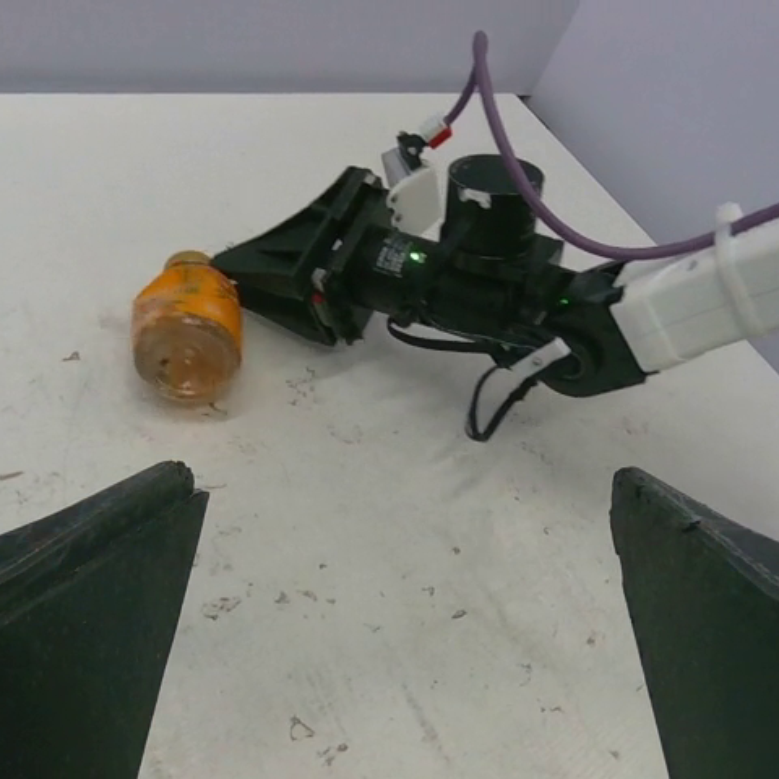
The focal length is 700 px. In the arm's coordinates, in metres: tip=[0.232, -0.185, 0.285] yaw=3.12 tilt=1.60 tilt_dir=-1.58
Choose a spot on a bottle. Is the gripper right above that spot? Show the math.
Bottle: at (187, 312)
Spot straight below the gripper: (202, 772)
Offset right in the picture: about -0.069 m
Offset up in the picture: about 0.219 m
Picture right, in the arm's axes = (cos(yaw), sin(yaw)) = (cos(3.12), sin(3.12)) = (-1.000, 0.022)
Picture up, in the arm's axes = (-sin(yaw), cos(yaw)) = (-0.022, -1.000)
Move = offset right * picture right + offset up * picture up = -0.069 * (-1.000, 0.022) + 0.219 * (-0.022, -1.000) = (0.064, -0.221) m
New position = tip + move = (0.232, -0.185) + (0.064, -0.221) = (0.296, -0.406) m
Distance to move = sqrt(0.064^2 + (-0.221)^2) = 0.230 m
Lined up (within 0.02 m)? 0.230 >= 0.02, so no
